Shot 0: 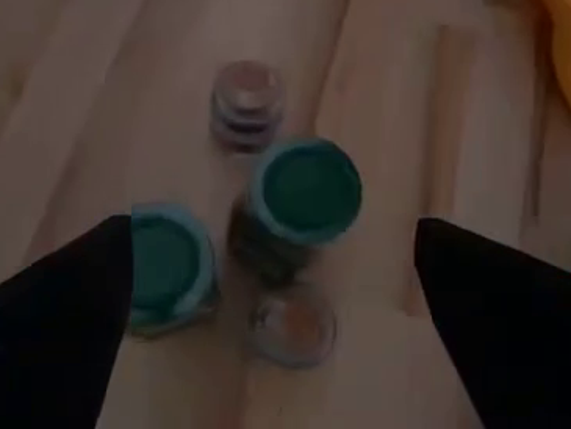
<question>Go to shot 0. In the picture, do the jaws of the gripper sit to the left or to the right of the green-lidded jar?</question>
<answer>Right.</answer>
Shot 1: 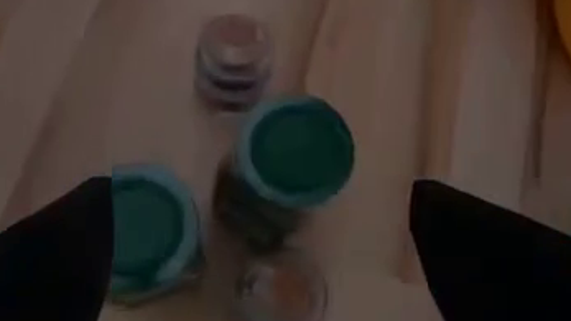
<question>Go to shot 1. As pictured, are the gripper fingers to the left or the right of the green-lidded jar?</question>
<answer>Right.</answer>
